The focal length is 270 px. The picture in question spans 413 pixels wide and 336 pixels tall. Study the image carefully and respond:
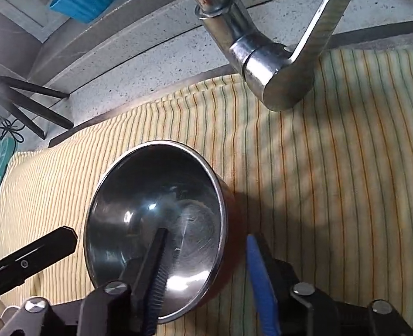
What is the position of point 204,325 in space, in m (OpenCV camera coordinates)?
(-0.001, 0.111, 0.166)

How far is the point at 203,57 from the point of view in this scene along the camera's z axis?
305 mm

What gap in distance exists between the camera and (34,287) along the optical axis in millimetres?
277

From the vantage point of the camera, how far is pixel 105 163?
276mm

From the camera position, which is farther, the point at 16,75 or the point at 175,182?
the point at 16,75

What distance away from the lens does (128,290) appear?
77mm

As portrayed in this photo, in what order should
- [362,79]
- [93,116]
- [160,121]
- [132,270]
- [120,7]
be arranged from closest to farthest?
[132,270]
[362,79]
[160,121]
[120,7]
[93,116]

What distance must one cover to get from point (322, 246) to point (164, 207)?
0.11 meters

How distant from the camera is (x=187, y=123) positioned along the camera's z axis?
0.765 feet

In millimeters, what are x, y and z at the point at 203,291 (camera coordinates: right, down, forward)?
(-1, 58, 117)

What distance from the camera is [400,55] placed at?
147 mm

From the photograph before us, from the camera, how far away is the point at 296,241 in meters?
0.16

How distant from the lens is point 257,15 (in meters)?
0.29

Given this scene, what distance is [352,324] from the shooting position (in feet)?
0.20

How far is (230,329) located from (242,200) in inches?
3.56

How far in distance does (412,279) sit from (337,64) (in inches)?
6.15

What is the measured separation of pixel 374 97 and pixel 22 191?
49.5 centimetres

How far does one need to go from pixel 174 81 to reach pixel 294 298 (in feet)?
0.95

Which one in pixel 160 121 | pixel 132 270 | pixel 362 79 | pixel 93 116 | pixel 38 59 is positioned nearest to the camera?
pixel 132 270

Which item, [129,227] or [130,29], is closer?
[129,227]

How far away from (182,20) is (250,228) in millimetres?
288

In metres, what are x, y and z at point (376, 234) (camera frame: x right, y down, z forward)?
(0.101, 0.039, 0.132)

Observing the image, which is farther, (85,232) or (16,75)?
(16,75)
